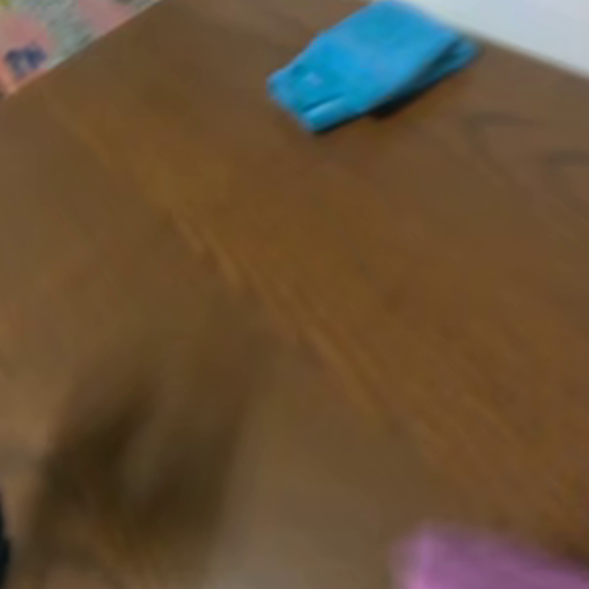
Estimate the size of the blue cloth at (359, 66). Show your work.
Physical size ~ 16.3 cm
Endpoints: (285, 108), (439, 22)
Size in the image = sqrt((439 - 285)**2 + (108 - 22)**2) = 176 px
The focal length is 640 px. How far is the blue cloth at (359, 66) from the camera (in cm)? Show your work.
Depth = focal length * physical size / size in the image = 640 * 16.3 / 176 = 59.3 cm
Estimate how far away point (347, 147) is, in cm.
57.7
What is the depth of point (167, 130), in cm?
67.2
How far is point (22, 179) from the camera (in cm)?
69.2
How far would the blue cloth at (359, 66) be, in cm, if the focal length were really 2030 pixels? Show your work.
Depth = focal length * physical size / size in the image = 2030 * 16.3 / 176 = 188.0 cm
